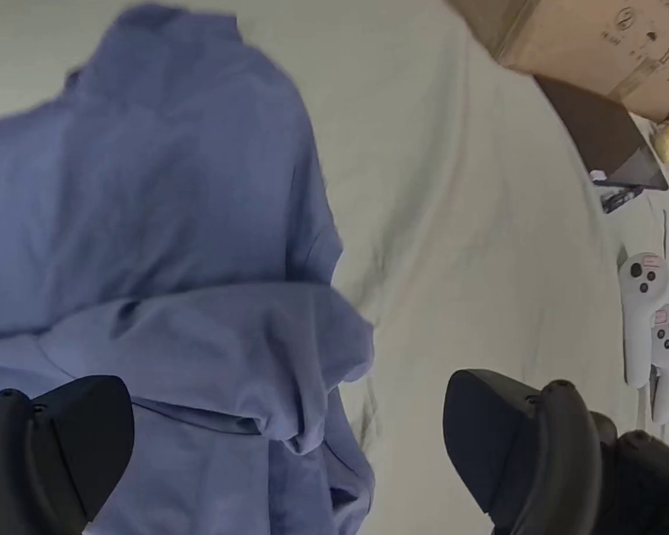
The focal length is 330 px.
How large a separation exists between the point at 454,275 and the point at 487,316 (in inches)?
1.57

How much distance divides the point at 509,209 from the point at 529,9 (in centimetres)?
24.0

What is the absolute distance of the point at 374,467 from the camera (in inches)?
7.25

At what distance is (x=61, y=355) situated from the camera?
0.558 ft

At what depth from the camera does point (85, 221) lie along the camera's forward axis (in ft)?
0.583

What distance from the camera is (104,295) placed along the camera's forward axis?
179 mm

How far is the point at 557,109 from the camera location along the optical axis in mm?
325

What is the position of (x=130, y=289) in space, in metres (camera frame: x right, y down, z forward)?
(-0.127, 0.017, 0.181)

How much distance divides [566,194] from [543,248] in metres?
0.082

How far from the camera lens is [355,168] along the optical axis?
0.777 ft

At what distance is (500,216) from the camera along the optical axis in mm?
252

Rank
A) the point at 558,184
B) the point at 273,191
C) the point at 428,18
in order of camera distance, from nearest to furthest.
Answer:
the point at 273,191
the point at 558,184
the point at 428,18

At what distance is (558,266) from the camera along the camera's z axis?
251 millimetres

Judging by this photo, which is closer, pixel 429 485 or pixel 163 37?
pixel 429 485

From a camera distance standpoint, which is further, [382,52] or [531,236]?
[382,52]

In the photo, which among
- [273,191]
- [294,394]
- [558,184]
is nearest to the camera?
[294,394]

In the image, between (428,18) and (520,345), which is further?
(428,18)

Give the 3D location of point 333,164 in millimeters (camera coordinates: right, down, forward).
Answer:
(0, -75, 234)

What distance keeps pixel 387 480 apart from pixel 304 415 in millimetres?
77

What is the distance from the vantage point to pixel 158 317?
18.9cm

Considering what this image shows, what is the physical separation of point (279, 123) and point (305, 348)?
158mm

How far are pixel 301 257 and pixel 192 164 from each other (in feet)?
0.324

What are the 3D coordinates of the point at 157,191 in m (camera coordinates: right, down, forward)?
(-0.118, -0.049, 0.195)
